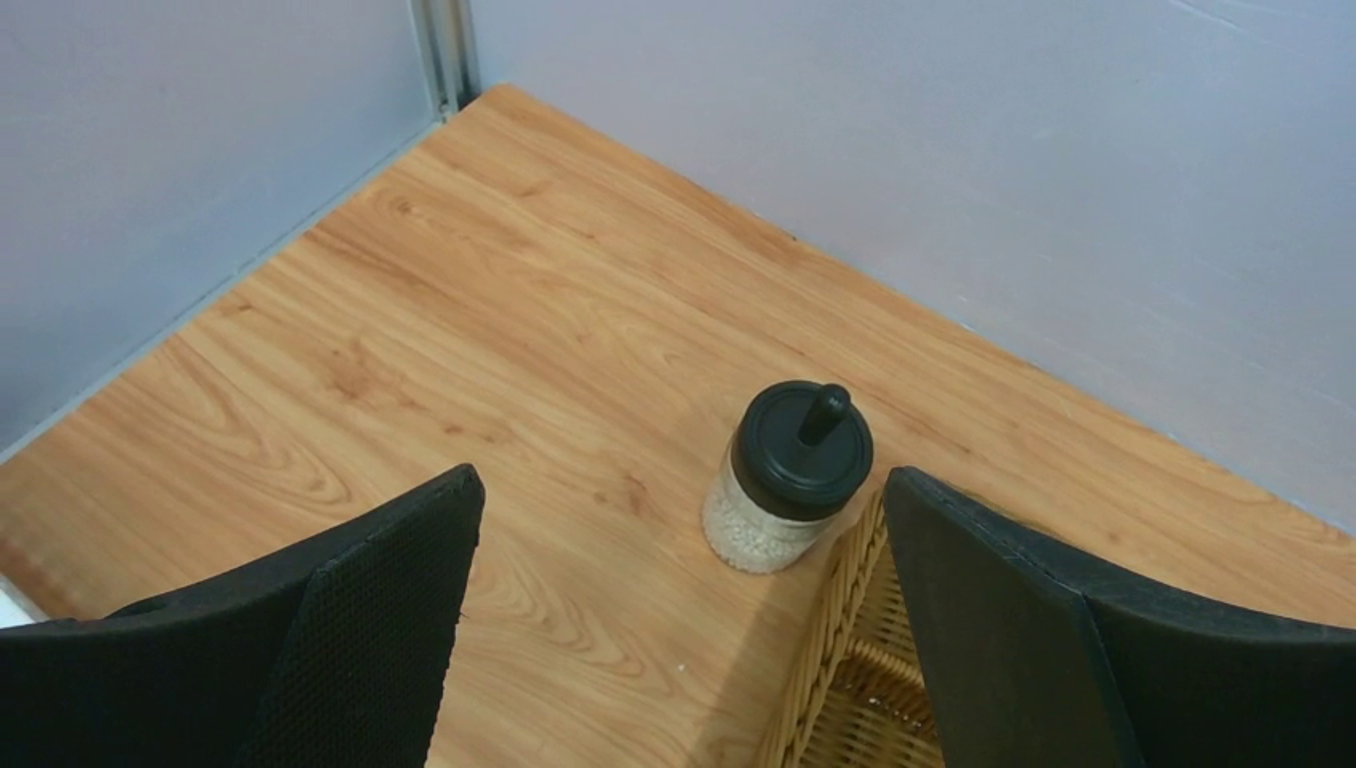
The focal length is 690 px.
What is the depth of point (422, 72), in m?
0.548
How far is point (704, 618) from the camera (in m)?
0.372
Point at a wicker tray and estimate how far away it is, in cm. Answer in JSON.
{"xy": [854, 716], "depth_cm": 35.0}
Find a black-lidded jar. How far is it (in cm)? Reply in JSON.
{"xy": [798, 460], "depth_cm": 30.5}
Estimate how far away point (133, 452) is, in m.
0.374
